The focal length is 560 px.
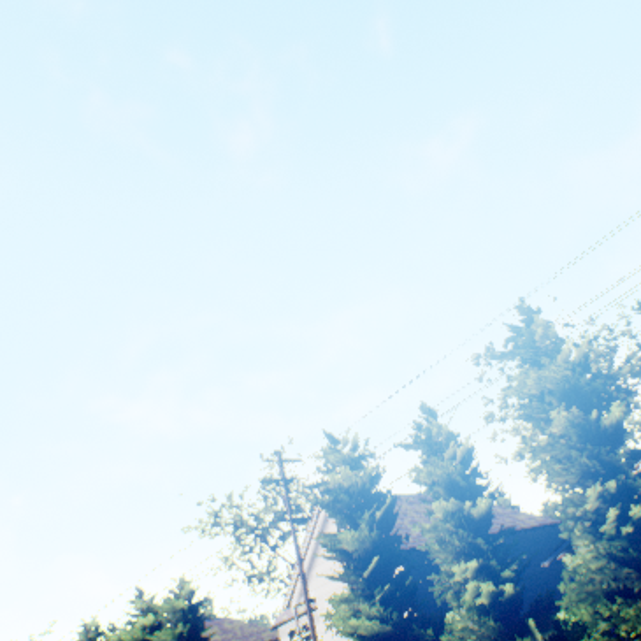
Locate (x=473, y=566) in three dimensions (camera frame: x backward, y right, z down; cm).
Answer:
(-1754, 503, 801)

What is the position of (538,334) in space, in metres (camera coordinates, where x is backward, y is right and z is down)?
(-17.49, 7.19, 0.53)

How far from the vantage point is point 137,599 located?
129 ft

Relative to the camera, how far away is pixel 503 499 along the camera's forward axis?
61.0 metres

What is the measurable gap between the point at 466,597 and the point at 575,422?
6655mm

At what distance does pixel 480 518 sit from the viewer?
18.7 meters

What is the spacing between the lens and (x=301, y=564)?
22570mm

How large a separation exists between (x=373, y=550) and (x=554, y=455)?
31.5ft

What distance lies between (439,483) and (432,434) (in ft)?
6.22

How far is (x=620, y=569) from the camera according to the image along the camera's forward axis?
531 inches

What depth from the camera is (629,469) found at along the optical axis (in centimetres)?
1427

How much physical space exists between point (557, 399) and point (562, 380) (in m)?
0.81

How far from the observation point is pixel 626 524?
14.7 metres

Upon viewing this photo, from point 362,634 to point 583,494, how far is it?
10.7m

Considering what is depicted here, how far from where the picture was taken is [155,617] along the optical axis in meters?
38.8

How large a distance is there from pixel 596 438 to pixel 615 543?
292 cm

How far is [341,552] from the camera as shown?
22.8 metres

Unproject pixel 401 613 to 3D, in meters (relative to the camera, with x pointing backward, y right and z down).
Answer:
(-20.77, 3.17, 11.10)
